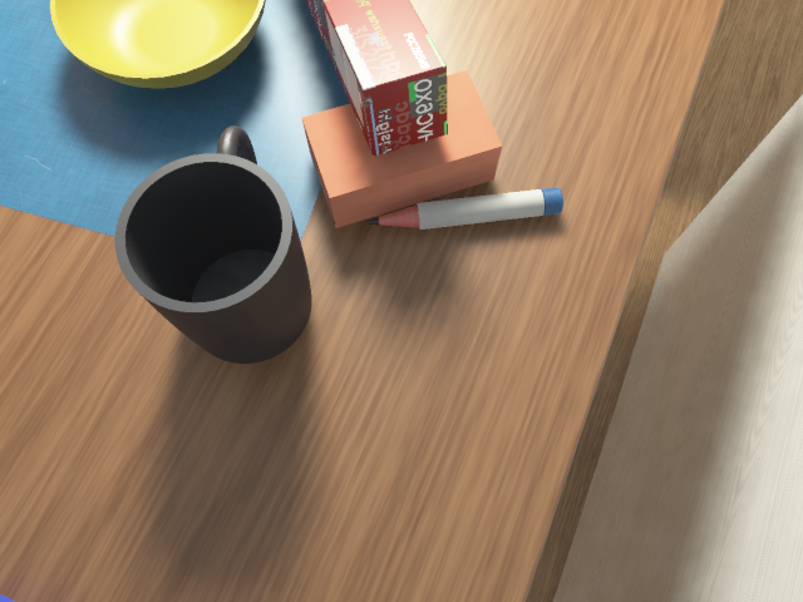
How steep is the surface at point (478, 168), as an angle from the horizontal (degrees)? Approx. 90 degrees
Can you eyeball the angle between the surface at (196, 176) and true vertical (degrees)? Approx. 0 degrees
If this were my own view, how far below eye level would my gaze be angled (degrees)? Approx. 70 degrees
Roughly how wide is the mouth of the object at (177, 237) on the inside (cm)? Approx. 7.1 cm
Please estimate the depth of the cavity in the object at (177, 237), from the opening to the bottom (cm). Approx. 9.2 cm
